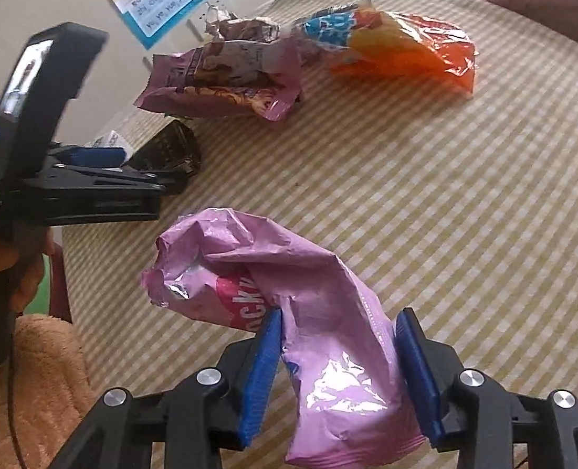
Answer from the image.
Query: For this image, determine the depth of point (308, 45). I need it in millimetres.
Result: Approx. 202 millimetres
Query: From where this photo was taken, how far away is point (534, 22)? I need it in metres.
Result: Approx. 0.200 metres
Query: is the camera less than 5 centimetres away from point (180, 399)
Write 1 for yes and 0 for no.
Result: 0
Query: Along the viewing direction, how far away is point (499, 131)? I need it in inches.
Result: Approx. 6.7 inches
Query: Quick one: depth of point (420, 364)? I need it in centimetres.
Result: Approx. 7.9 centimetres
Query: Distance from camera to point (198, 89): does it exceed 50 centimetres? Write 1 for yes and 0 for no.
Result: 0
